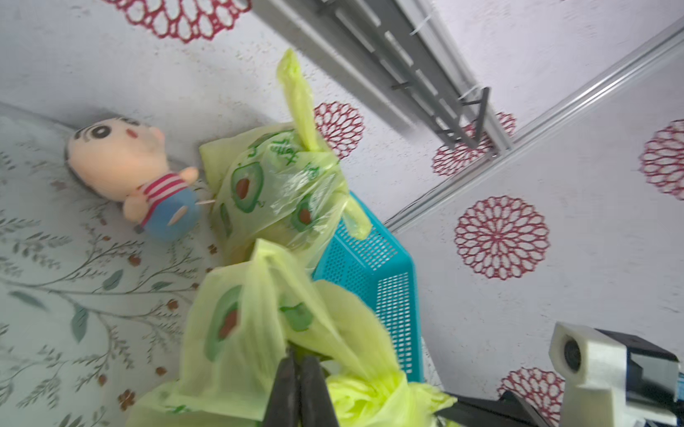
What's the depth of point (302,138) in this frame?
about 34.2 cm
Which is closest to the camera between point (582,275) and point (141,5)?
point (141,5)
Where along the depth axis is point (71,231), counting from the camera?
about 29.2 cm
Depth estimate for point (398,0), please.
about 35.8 cm
